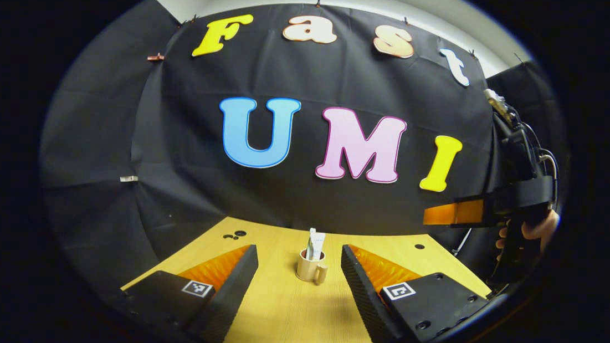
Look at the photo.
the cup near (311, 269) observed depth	45.5 centimetres
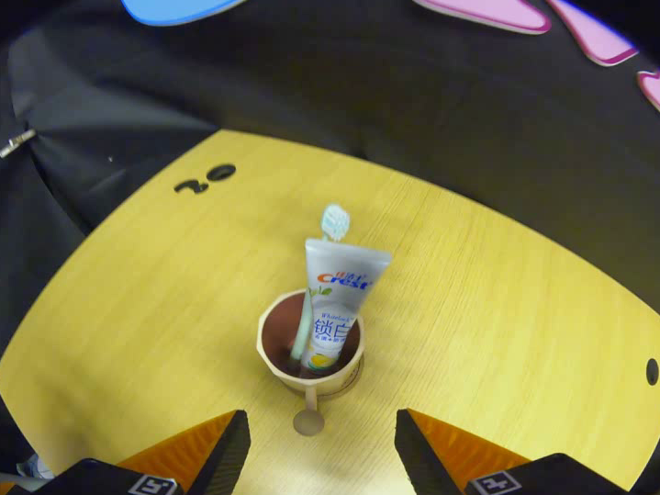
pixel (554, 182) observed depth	28.4 centimetres
